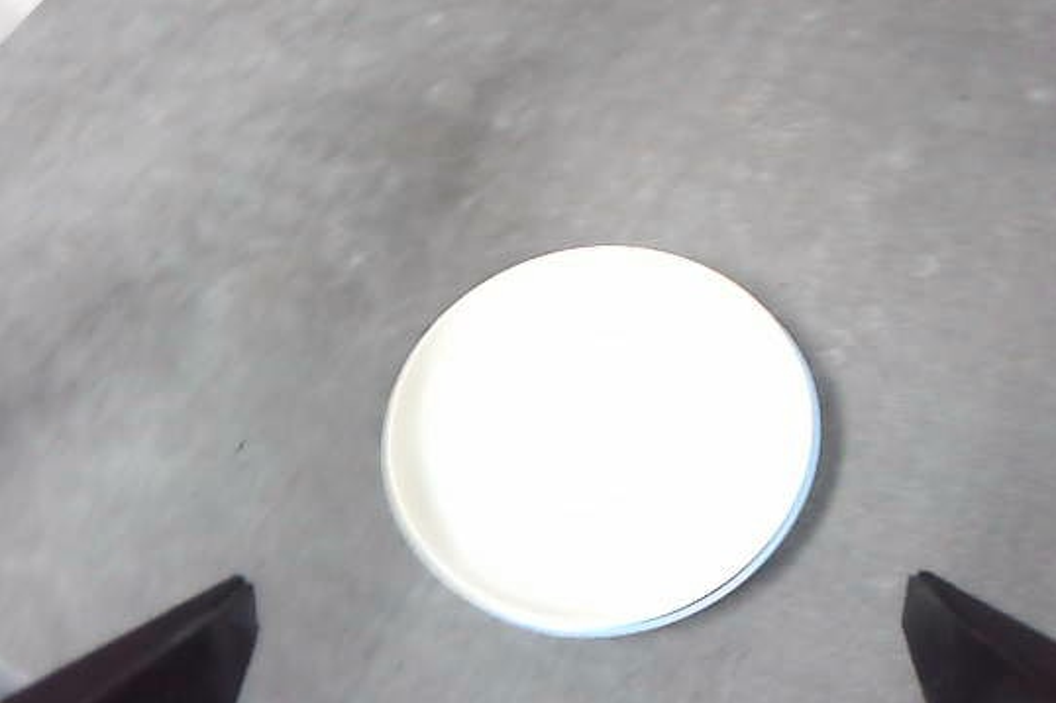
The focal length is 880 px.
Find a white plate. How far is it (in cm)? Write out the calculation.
Pixel: (599, 450)
Endpoints: (453, 588), (747, 293)
Span in pixels = sqrt((747 - 453)^2 + (588 - 293)^2) = 416 px
True span ≈ 20.7 cm
Distance = focal length * true span / span in pixels = 880 * 20.7 / 416 = 43.8 cm
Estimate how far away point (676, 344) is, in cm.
47.2
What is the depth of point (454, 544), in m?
0.430
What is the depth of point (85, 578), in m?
0.474
